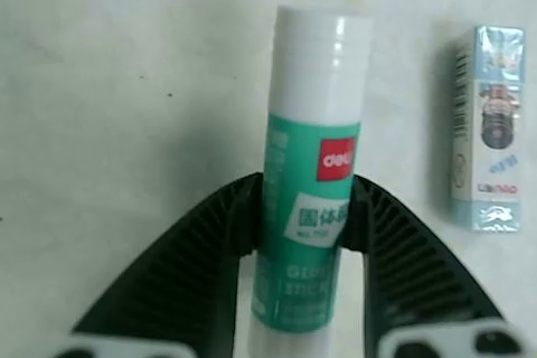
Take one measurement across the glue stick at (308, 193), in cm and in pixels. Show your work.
True size: about 2.0 cm
Edges: (262, 190), (349, 197)
Apparent size = sqrt((349 - 262)^2 + (197 - 190)^2) = 87 px
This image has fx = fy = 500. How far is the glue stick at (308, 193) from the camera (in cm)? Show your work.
Depth = focal length * true size / apparent size = 500 * 2.0 / 87 = 11.5 cm
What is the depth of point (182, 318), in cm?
8.5
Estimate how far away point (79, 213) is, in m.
0.142
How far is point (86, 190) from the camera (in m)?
0.143
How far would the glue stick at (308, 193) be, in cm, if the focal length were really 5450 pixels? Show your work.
Depth = focal length * true size / apparent size = 5450 * 2.0 / 87 = 125.3 cm
